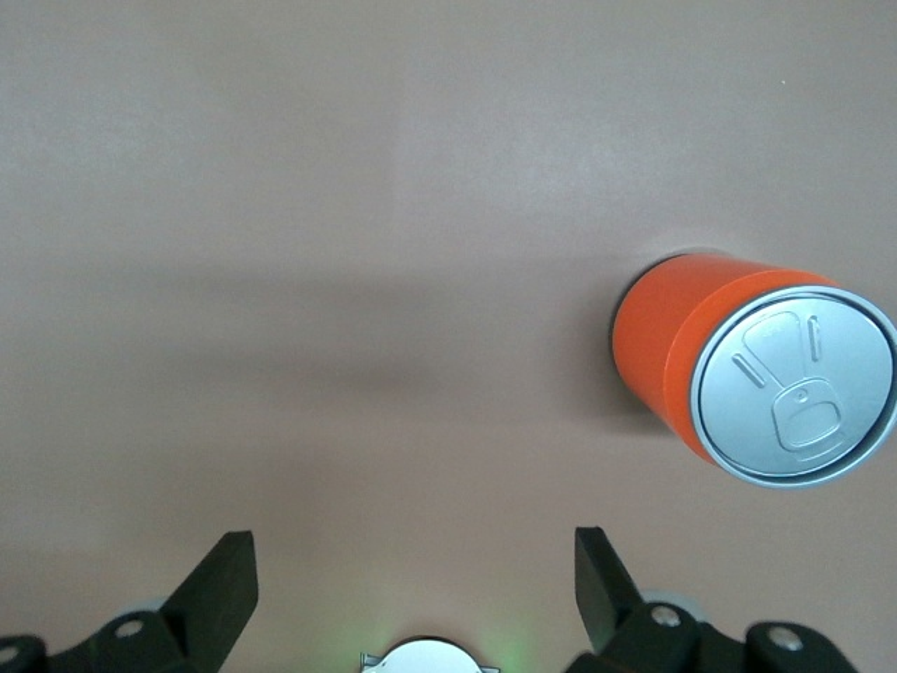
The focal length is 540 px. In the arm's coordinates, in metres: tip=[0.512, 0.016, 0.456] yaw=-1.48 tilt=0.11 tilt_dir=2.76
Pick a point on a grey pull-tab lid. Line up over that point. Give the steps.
Grey pull-tab lid: at (792, 384)
Spot straight below the gripper: (459, 303)
Offset right in the picture ≈ 0.263 m
Offset up in the picture ≈ -0.032 m
Picture right, in the arm's axes = (cos(yaw), sin(yaw)) = (cos(-1.48), sin(-1.48)) = (0.091, -0.996)
Picture up, in the arm's axes = (-sin(yaw), cos(yaw)) = (0.996, 0.091)
Move = offset right × picture right + offset up × picture up = 0.263 × (0.091, -0.996) + (-0.032) × (0.996, 0.091) = (-0.008, -0.265) m
New position = tip + move = (0.512, 0.016) + (-0.008, -0.265) = (0.504, -0.249) m
Length of the move = √((-0.008)² + (-0.265)²) = 0.265 m
Already lined up (within 0.02 m)? 0.265 ≥ 0.02, so no
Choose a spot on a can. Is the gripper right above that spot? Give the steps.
Can: at (764, 363)
Spot straight below the gripper: (459, 303)
Offset right in the picture ≈ 0.240 m
Offset up in the picture ≈ -0.015 m
Picture right, in the arm's axes = (cos(yaw), sin(yaw)) = (cos(-1.48), sin(-1.48)) = (0.091, -0.996)
Picture up, in the arm's axes = (-sin(yaw), cos(yaw)) = (0.996, 0.091)
Move = offset right × picture right + offset up × picture up = 0.240 × (0.091, -0.996) + (-0.015) × (0.996, 0.091) = (0.007, -0.240) m
New position = tip + move = (0.512, 0.016) + (0.007, -0.240) = (0.519, -0.224) m
Length of the move = √(0.007² + (-0.240)²) = 0.240 m
Lined up (within 0.02 m)? 0.240 ≥ 0.02, so no
